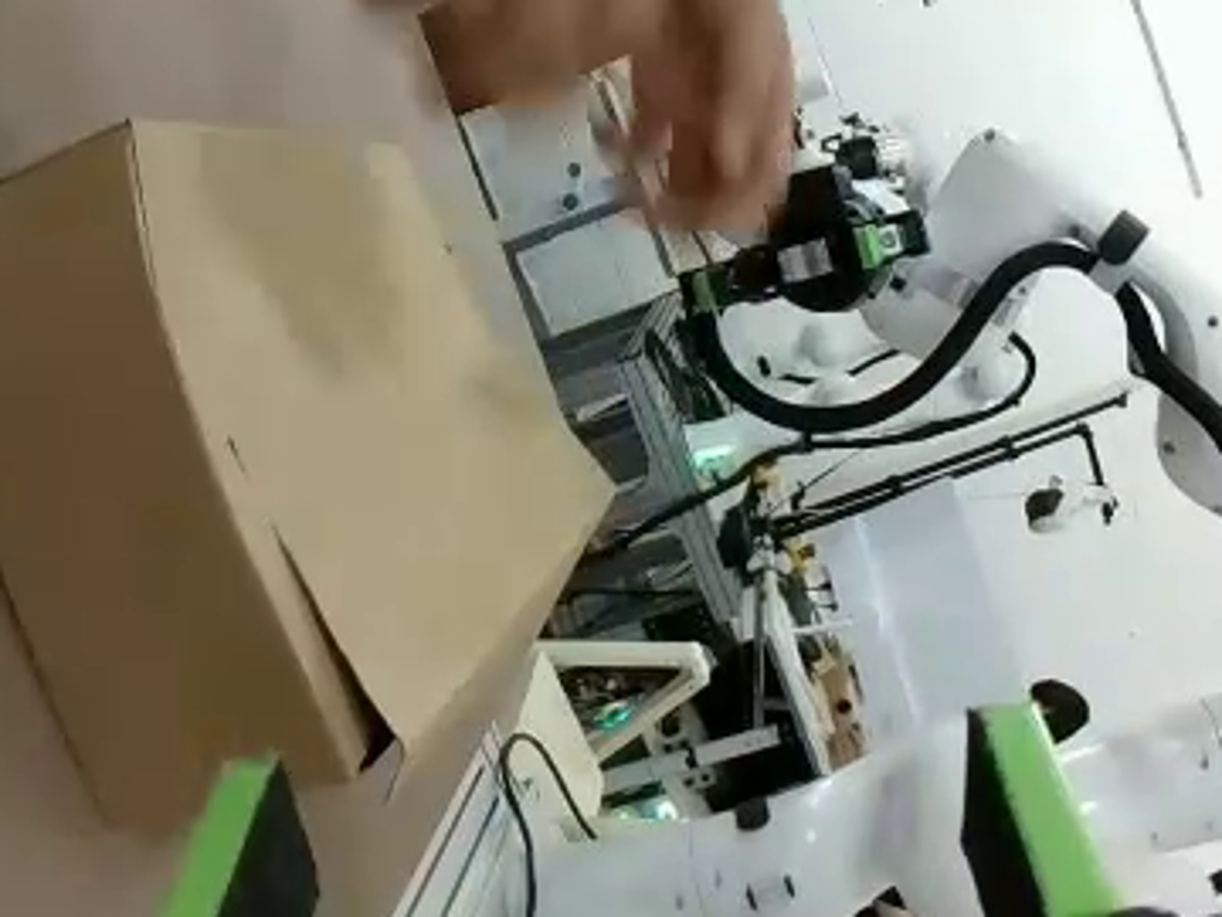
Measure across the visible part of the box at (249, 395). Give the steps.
True size: about 18.2 cm
Edges: (143, 122), (388, 749)
Size in pixels = sqrt((388 - 143)^2 + (749 - 122)^2) = 673 px
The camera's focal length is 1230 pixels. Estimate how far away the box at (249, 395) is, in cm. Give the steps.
Distance from the camera = focal length * true size / size in pixels = 1230 * 18.2 / 673 = 33.3 cm
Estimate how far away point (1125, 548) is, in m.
3.41
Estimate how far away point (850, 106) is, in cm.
398.2
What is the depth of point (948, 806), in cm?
82.0
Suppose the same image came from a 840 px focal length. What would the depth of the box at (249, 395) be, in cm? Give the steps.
Distance from the camera = focal length * true size / size in pixels = 840 * 18.2 / 673 = 22.7 cm
